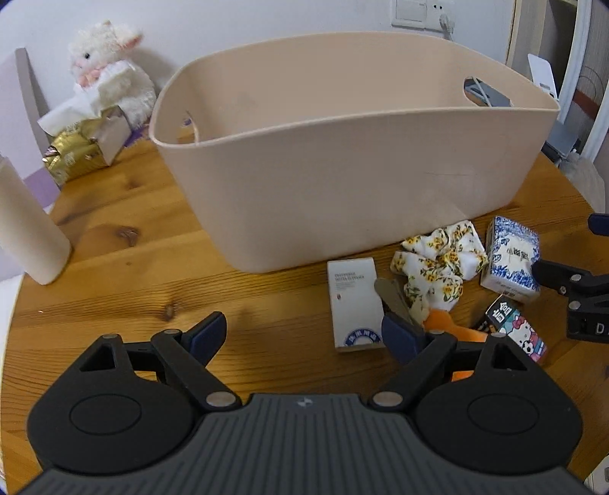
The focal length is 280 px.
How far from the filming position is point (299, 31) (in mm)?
449

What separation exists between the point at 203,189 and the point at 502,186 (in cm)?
21.2

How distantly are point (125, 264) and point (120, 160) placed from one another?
217mm

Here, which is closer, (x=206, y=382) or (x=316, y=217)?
(x=206, y=382)

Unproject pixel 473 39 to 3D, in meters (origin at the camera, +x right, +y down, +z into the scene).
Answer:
(0.434, -0.537, 0.482)

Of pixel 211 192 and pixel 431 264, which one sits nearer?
pixel 211 192

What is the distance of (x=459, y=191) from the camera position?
16.7cm

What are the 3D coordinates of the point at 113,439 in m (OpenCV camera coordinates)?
(-0.039, 0.039, 0.038)

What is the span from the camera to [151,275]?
0.697 ft

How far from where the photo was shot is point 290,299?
0.630 ft

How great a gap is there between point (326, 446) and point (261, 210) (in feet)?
0.376

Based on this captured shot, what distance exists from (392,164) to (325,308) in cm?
10.2

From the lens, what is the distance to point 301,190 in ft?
0.442

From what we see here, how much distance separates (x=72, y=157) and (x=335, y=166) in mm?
419

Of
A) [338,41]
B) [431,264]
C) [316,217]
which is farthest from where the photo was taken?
[338,41]

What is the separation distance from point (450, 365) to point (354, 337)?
0.258 ft

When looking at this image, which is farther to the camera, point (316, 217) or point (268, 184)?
point (316, 217)

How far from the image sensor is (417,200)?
0.163 m

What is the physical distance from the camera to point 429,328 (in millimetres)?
149

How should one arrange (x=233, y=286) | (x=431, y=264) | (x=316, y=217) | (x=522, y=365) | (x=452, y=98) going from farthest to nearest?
(x=452, y=98) → (x=233, y=286) → (x=431, y=264) → (x=316, y=217) → (x=522, y=365)

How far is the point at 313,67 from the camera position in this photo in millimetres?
260

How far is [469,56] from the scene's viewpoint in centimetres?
21.7

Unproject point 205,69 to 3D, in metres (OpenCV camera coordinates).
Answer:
(-0.096, -0.172, 0.224)
